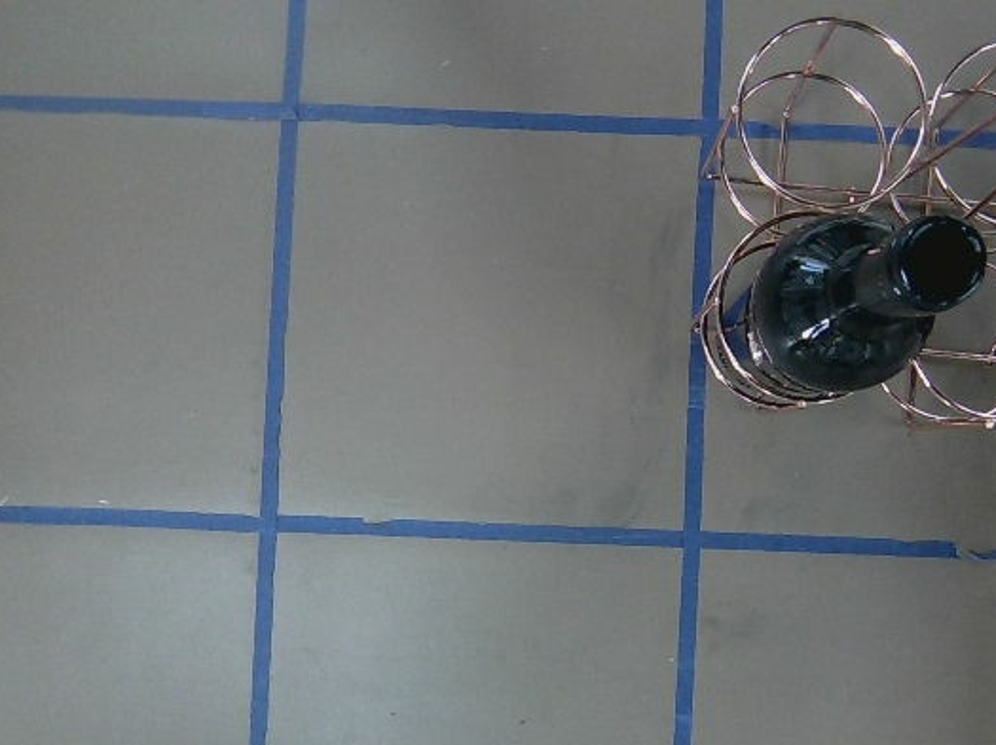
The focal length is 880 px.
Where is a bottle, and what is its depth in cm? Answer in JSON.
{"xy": [848, 294], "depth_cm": 30.6}
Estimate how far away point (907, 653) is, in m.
0.51
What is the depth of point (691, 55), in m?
0.51
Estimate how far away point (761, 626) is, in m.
0.51
